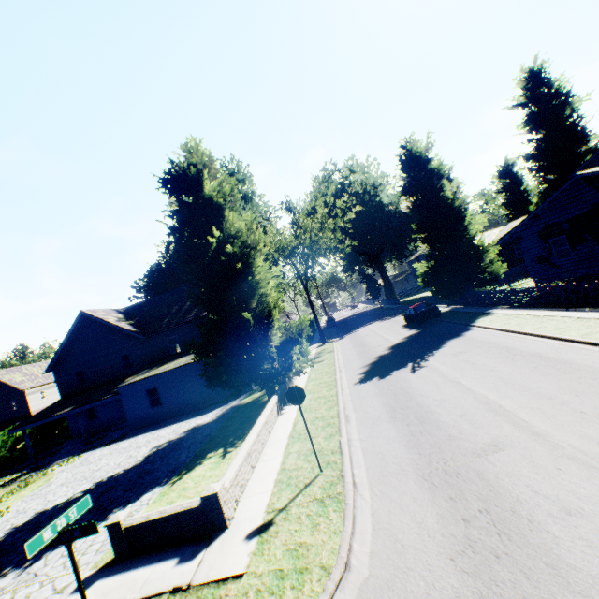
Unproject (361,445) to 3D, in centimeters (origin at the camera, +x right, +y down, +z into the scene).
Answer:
(181, 425, 869)

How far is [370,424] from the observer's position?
9.88 meters

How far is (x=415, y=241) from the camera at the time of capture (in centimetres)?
5959

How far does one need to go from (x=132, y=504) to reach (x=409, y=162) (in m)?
29.3

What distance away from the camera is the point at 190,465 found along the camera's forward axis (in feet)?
38.2

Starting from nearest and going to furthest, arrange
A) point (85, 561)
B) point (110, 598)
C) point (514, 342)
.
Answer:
point (110, 598) < point (85, 561) < point (514, 342)

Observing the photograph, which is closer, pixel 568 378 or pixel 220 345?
pixel 568 378

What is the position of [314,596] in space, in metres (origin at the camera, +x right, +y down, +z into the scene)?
(0.22, 4.45, 4.49)

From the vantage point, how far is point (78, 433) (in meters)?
28.9

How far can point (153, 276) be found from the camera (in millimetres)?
44156

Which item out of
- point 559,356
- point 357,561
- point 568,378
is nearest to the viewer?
point 357,561

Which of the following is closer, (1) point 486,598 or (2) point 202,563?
(1) point 486,598

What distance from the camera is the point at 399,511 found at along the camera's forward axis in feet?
18.7

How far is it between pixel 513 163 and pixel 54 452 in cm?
6926

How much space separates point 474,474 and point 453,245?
2261 centimetres

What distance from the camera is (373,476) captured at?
706 cm

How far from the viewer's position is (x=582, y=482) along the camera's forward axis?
497 centimetres

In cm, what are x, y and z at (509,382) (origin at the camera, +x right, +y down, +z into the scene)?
(663, 261, 945)

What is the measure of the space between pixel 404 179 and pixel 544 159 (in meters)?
26.7

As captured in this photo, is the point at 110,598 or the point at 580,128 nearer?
the point at 110,598

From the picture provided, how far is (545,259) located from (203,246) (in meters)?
22.7

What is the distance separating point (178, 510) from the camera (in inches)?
274

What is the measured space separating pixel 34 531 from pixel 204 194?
52.1 feet
